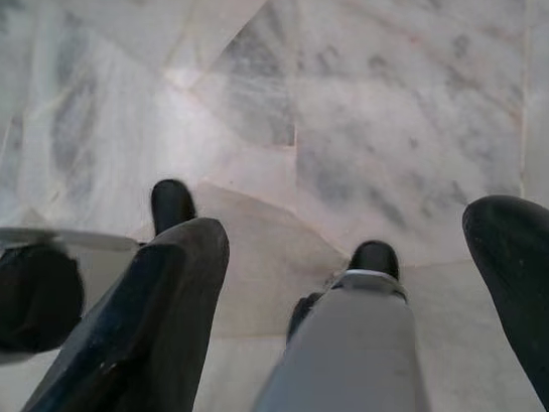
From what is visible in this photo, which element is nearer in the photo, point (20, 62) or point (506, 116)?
point (506, 116)

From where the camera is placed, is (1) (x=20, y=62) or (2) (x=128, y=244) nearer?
(2) (x=128, y=244)

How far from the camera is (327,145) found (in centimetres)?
61.2

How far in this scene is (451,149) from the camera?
0.578 m

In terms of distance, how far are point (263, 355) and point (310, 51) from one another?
480 mm

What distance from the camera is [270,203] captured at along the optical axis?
25.09 inches

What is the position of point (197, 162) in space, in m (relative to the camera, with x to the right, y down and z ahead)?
(-0.123, -0.070, 0.654)

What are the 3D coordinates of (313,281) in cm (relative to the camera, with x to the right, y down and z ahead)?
(6.1, 11.7, 63.2)

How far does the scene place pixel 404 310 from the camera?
0.269 meters

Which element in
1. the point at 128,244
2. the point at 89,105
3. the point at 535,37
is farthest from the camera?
the point at 89,105

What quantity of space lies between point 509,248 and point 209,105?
608mm

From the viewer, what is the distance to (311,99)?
61.2cm

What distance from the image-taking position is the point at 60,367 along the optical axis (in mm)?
58

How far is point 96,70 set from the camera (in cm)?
67.5

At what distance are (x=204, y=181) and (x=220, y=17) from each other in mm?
259

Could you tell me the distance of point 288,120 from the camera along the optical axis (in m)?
0.621

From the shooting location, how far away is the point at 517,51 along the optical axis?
1.808 feet

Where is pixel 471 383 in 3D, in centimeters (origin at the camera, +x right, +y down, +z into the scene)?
(29.2, 26.2, 59.2)

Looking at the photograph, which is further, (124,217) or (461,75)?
(124,217)

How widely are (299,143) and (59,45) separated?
442mm

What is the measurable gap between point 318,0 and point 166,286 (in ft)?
2.060

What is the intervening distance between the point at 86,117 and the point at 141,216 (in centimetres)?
19.1

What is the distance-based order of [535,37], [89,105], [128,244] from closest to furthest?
[128,244] → [535,37] → [89,105]
